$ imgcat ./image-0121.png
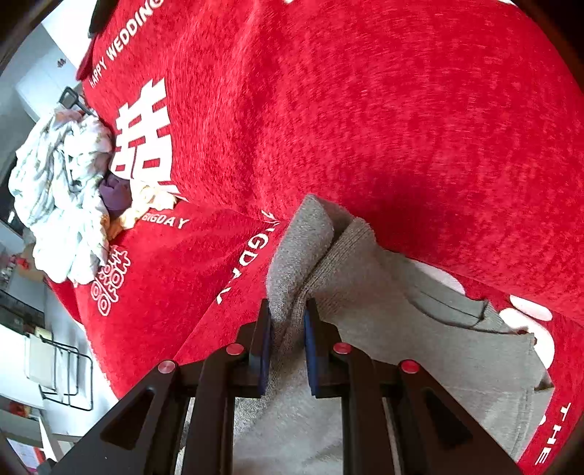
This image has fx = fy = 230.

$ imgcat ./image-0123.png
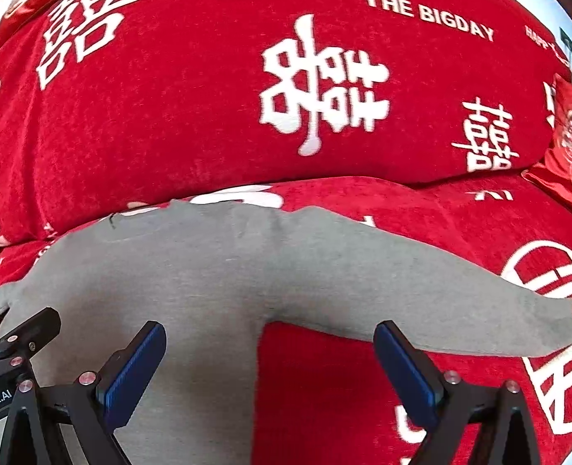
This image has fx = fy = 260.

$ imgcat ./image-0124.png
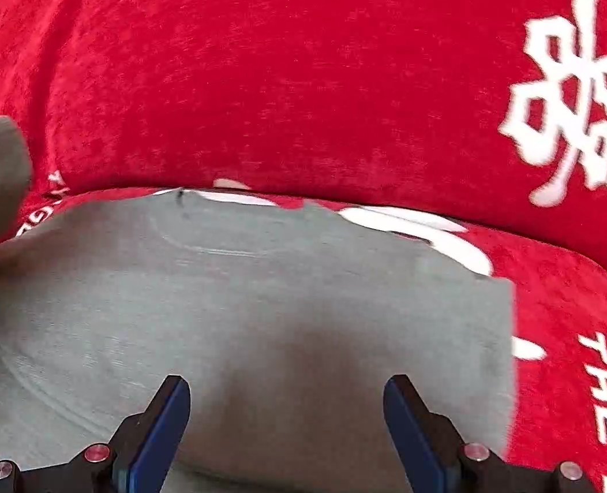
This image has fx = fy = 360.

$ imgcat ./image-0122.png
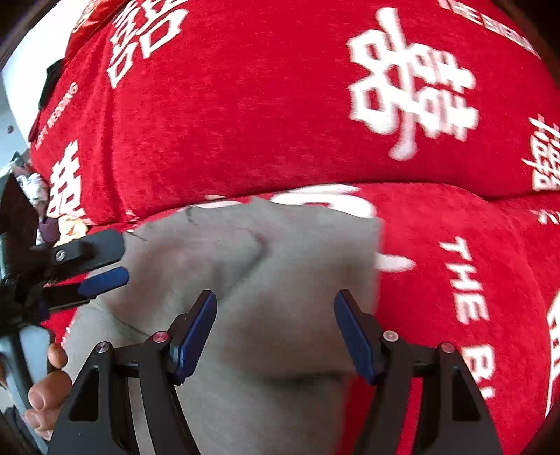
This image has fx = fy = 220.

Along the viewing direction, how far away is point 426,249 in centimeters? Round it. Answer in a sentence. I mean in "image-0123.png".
Relative to the camera, point 426,249 sits at a depth of 24 cm.
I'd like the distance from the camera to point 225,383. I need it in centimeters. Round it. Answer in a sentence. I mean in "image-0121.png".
Point 225,383 lies at roughly 6 cm from the camera.
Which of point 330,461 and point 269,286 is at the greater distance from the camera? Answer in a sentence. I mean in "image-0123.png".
Out of point 330,461 and point 269,286, the one further from the camera is point 269,286.
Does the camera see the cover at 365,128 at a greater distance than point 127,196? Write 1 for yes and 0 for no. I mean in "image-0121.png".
0
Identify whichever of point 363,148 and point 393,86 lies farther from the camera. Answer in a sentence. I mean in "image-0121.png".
Comparing point 393,86 and point 363,148, the more distant object is point 363,148.
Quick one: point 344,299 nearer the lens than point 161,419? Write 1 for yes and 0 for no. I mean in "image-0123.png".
0
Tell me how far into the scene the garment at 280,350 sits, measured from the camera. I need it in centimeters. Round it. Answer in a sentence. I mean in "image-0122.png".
From the lens, the garment at 280,350 is about 14 cm away.
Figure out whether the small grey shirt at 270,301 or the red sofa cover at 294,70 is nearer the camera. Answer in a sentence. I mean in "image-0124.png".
Between the red sofa cover at 294,70 and the small grey shirt at 270,301, the one that comes first in depth is the small grey shirt.
